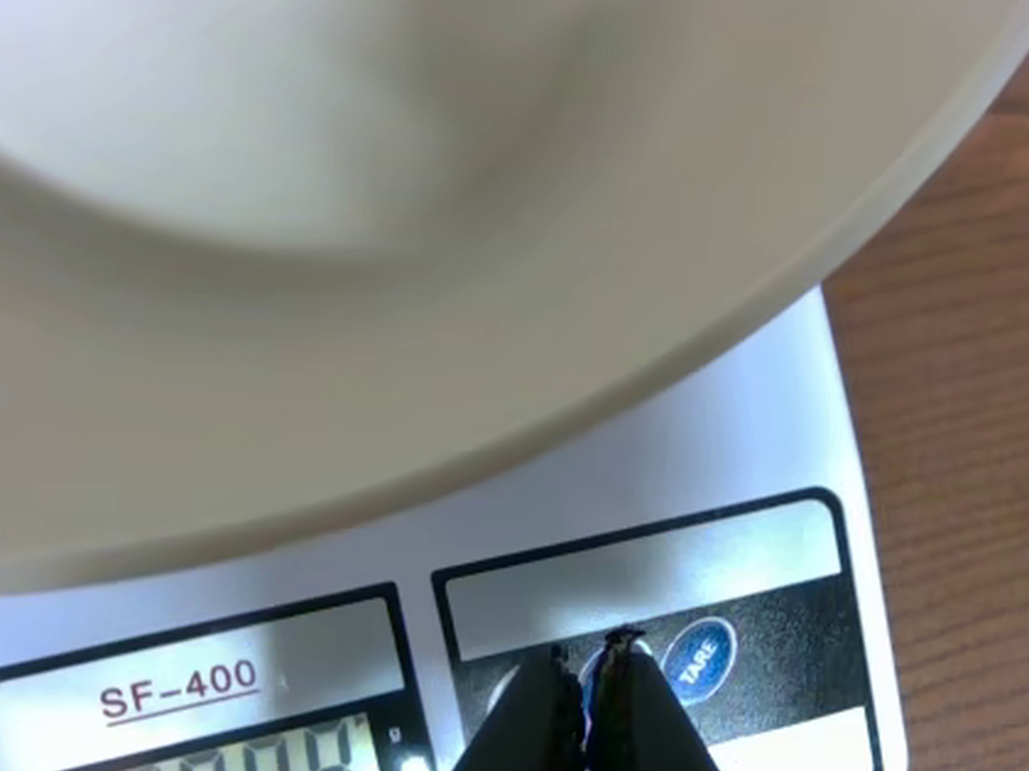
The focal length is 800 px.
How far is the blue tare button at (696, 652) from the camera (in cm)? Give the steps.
Physical size ≈ 1.1 cm
Edge pixels: (679, 635), (724, 680)
Size in pixels = sqrt((724 - 679)^2 + (680 - 635)^2) = 64 px
Depth = focal length * physical size / size in pixels = 800 * 1.1 / 64 = 13.8 cm
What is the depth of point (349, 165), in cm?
11.7
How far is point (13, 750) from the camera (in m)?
0.12
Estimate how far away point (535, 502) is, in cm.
12.8
